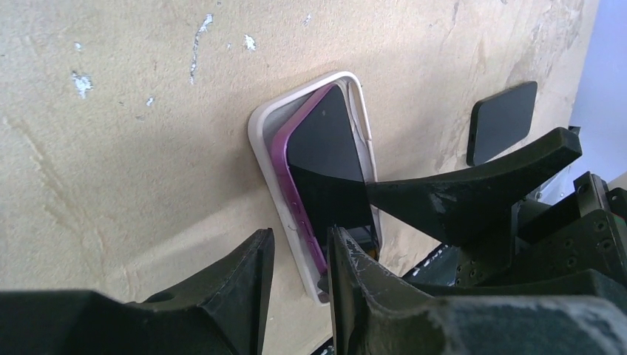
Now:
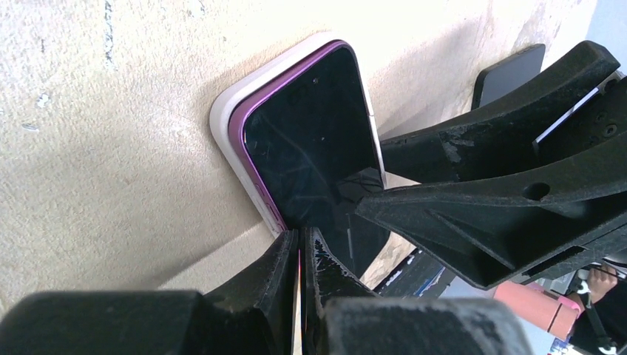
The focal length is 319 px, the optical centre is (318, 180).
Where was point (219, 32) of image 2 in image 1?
[264, 61]
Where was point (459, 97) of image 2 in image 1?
[457, 124]
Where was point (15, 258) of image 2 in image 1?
[116, 212]
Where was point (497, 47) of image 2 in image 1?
[491, 82]
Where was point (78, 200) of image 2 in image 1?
[159, 174]
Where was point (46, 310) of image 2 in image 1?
on the gripper
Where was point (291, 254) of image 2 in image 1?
on the gripper
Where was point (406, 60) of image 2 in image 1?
[407, 89]
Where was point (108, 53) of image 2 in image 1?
[192, 72]
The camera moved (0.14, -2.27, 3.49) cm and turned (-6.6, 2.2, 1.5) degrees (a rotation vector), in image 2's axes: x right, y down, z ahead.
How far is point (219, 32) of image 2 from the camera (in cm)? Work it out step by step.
Match in image 1: (264, 61)
Lens distortion: small
Without the rotation = (264, 61) rotated by (6.6, -2.2, -1.5) degrees = (244, 18)
Shift in x = 244 − 219 = 25 px
Pixels from centre = 244 − 318 = -74 px
Depth = (focal length × move right − pixels from centre × move ahead) / shift = (319 × 0.14 − (-74) × 3.49) / 25 = (44.66 − (-258.26)) / 25 = 302.92 / 25 = 12.1 cm
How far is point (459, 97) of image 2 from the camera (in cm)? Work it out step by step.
Match in image 1: (457, 124)
Lens distortion: small
Without the rotation = (457, 124) rotated by (6.6, -2.2, -1.5) degrees = (444, 83)
Shift in x = 444 − 459 = -15 px
Pixels from centre = 444 − 318 = 126 px
Depth = (focal length × move right − pixels from centre × move ahead) / shift = (319 × 0.14 − 126 × 3.49) / (-15) = (44.66 − 439.74) / (-15) = -395.08 / (-15) = 26.3 cm
